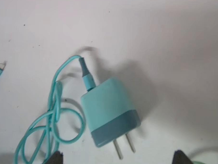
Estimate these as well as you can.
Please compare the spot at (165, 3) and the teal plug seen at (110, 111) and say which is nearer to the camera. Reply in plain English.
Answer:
The teal plug seen at (110, 111), it seems.
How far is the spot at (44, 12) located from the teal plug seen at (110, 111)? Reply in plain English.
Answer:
Somewhere around 18.3 centimeters.
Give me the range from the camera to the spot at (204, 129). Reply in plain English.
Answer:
Maybe 13.4 centimeters.
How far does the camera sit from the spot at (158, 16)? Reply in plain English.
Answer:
About 16.6 centimeters.
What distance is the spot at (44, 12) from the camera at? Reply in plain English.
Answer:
Around 23.8 centimeters.
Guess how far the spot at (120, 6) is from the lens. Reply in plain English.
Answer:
The camera is 18.6 centimeters from the spot at (120, 6).
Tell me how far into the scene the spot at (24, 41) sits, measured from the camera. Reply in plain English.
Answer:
Its depth is about 24.1 centimeters.
